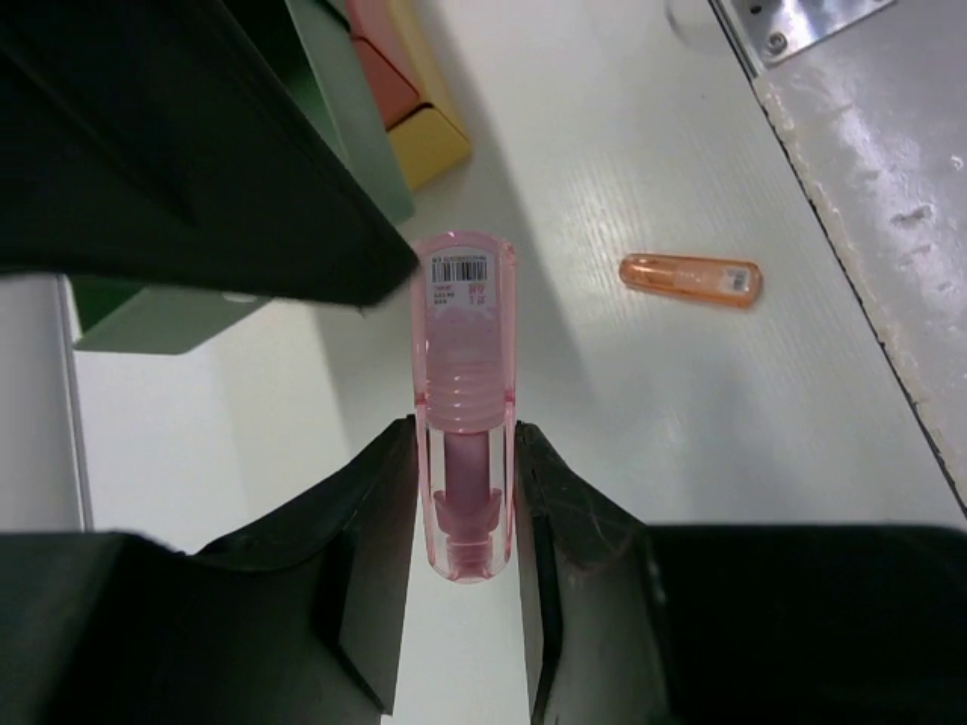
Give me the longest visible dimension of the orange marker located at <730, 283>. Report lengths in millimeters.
approximately 87 mm
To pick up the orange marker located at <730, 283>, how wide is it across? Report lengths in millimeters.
approximately 26 mm
